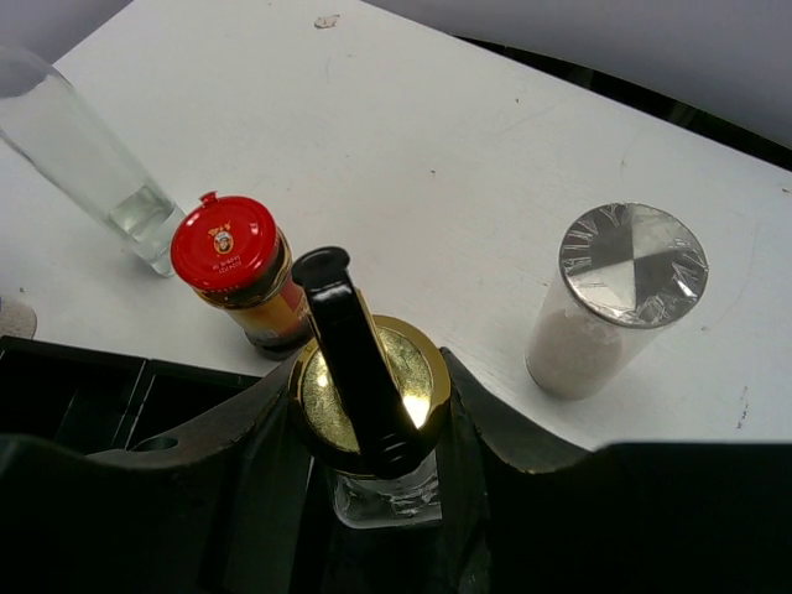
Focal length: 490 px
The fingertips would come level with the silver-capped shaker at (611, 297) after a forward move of 6.8 centimeters.
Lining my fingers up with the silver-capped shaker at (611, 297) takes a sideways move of 10.9 centimeters right.
